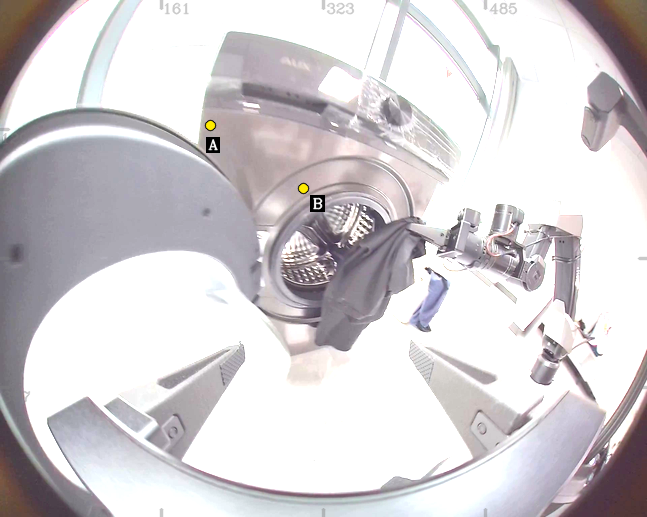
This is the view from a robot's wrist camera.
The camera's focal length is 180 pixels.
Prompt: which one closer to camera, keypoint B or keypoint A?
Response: keypoint A

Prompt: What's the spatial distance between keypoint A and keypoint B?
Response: approximately 6.7 inches

